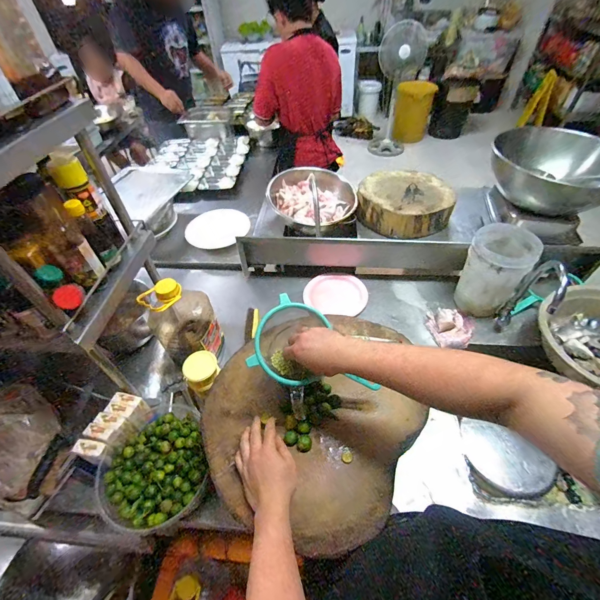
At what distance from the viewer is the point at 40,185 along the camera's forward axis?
22.43 inches

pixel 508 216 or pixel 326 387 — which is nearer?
pixel 326 387

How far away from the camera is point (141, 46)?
5.878 ft

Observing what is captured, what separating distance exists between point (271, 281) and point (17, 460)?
775mm

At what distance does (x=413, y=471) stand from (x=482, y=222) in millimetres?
990

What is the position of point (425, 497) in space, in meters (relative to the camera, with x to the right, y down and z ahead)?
(0.274, 0.433, 0.673)

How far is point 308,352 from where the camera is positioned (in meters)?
0.489

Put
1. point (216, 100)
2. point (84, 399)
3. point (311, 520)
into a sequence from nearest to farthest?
point (311, 520) < point (84, 399) < point (216, 100)

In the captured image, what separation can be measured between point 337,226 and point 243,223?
369 millimetres

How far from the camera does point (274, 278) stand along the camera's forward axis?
3.631ft

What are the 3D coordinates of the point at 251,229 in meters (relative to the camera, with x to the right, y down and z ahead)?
(-0.193, -0.280, 1.216)

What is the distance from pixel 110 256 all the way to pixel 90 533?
605mm

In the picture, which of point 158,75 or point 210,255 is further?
point 158,75

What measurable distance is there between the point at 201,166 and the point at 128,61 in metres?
0.729

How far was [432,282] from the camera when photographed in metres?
1.071

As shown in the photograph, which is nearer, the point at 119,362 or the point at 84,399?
the point at 84,399

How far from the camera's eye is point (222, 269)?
1.150 m

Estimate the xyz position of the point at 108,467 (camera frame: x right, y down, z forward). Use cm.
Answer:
(-38.9, 34.1, 62.4)

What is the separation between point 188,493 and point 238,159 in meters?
1.508

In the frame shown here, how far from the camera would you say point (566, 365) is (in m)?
0.819

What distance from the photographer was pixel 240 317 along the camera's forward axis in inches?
40.09

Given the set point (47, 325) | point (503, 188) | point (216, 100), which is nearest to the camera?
point (47, 325)

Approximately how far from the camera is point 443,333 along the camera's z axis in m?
0.917
